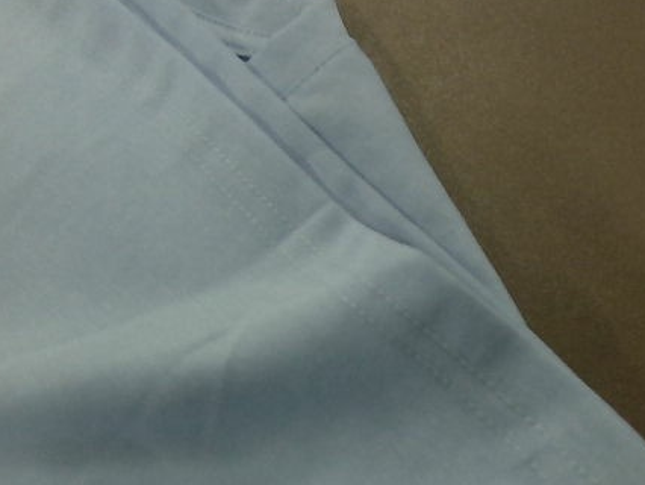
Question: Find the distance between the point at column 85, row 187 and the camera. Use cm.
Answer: 21 cm

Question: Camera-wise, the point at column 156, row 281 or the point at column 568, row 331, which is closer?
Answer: the point at column 568, row 331

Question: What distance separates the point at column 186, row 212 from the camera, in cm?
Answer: 20 cm

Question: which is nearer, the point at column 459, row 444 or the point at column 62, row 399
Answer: the point at column 459, row 444

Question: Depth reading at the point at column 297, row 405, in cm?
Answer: 17 cm

